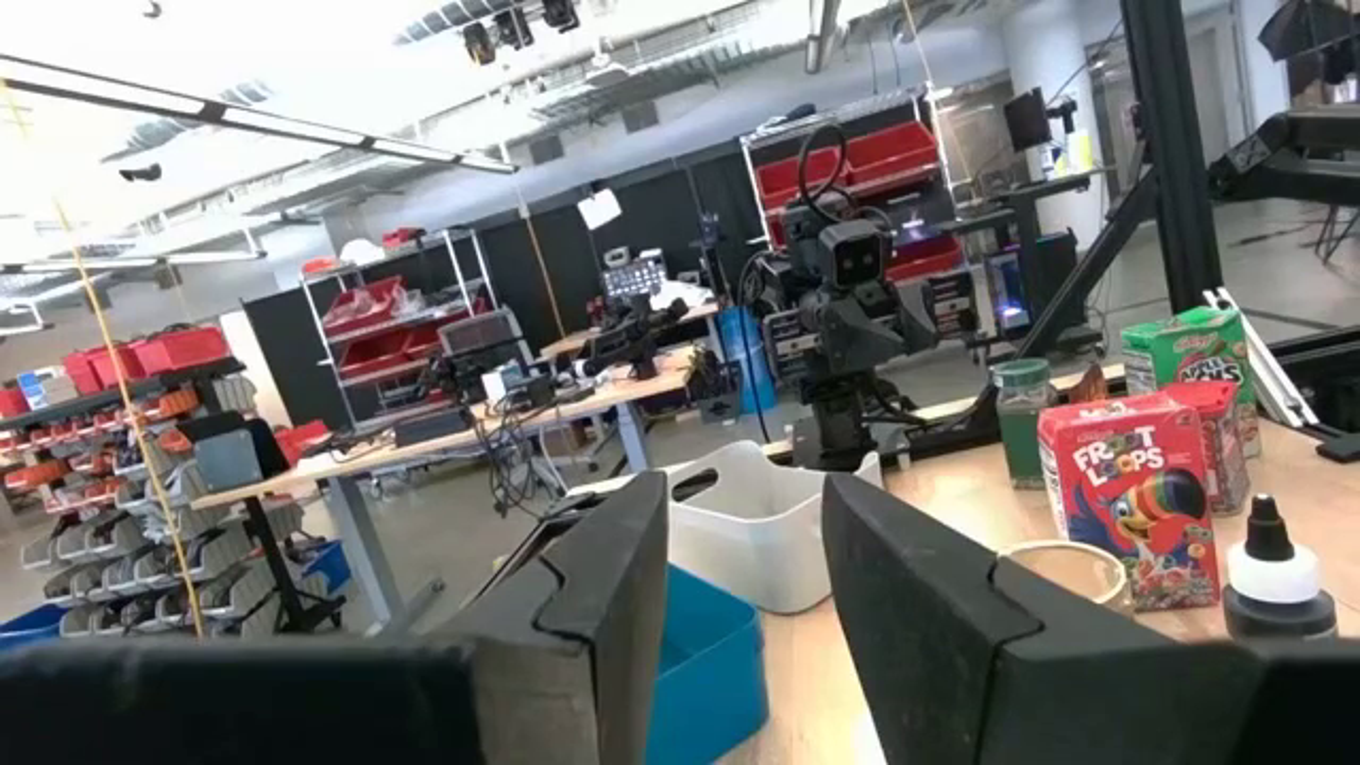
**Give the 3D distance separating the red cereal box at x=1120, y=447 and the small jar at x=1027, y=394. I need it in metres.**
Estimated: 0.185 metres.

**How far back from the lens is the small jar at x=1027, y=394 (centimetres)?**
Somewhere near 57.9 centimetres.

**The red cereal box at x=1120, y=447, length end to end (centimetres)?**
My estimate is 12.6 centimetres.

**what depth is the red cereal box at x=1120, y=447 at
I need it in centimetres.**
Depth: 40.0 centimetres.

